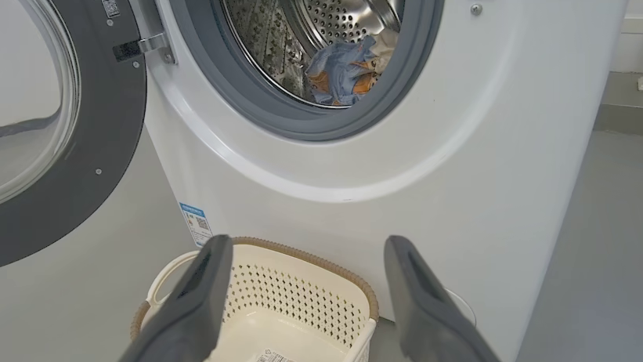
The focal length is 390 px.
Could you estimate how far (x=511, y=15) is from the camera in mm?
291

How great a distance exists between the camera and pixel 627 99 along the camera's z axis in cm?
90.3

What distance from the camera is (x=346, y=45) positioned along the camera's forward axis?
1.774ft

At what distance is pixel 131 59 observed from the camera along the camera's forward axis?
462mm

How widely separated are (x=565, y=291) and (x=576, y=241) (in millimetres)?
122

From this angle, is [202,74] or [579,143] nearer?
[579,143]

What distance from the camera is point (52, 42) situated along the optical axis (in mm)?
384

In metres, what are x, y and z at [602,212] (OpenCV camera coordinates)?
(0.510, 0.058, 0.726)

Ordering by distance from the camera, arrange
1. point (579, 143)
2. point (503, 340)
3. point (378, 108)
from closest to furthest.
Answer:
point (579, 143) → point (378, 108) → point (503, 340)

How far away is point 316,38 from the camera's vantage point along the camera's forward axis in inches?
27.15

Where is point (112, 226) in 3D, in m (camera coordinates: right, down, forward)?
(-0.484, 0.106, 0.853)

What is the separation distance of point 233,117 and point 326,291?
26.9 centimetres

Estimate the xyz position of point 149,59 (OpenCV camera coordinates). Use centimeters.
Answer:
(-22.8, -16.1, 49.1)

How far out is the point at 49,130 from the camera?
41.1 cm

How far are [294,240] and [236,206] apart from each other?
0.347 feet

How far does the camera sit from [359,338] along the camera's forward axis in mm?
389

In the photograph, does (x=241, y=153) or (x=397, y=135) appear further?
(x=241, y=153)

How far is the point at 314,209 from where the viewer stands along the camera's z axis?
1.647 ft

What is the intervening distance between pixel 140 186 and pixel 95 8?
660 mm

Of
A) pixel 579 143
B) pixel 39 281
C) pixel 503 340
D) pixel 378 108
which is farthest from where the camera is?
pixel 39 281

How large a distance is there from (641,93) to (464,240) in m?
0.820

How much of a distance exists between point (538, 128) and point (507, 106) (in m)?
0.029
